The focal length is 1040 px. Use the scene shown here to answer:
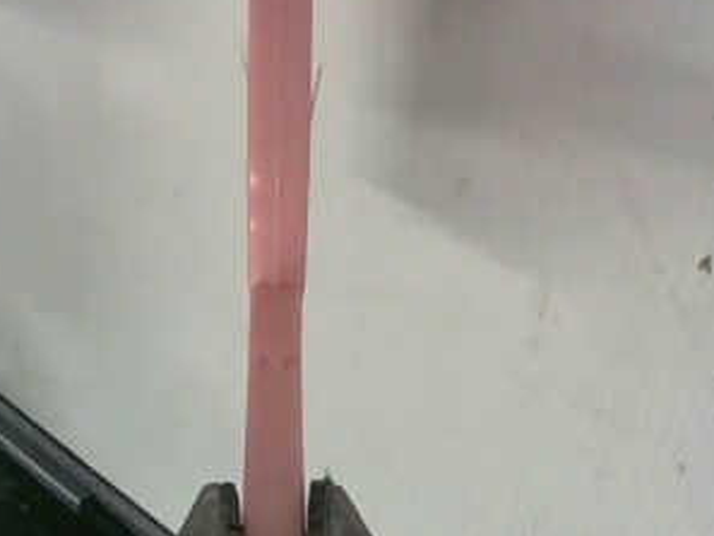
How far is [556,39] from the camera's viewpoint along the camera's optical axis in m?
0.28

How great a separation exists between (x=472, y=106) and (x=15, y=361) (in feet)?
1.15

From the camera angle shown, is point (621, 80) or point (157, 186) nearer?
point (621, 80)

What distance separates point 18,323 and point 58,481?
93 millimetres

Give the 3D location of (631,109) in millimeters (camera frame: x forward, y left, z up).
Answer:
(275, -69, 40)

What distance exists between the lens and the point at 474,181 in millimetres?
315

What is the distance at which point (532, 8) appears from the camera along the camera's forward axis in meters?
0.29

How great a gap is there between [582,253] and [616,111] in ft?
0.13

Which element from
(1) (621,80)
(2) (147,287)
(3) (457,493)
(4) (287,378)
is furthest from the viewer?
(2) (147,287)

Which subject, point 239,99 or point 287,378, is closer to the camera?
point 287,378

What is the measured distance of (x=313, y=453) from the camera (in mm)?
404

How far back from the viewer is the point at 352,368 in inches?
14.78

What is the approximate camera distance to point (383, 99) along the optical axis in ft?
1.08

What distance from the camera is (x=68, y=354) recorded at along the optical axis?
1.698 ft

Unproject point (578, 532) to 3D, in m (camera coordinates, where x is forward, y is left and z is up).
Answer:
(0.324, -0.069, -0.083)

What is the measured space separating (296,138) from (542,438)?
0.21 m

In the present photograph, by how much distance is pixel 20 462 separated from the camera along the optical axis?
0.59m

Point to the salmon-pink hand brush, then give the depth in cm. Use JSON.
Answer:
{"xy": [277, 155], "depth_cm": 13.3}
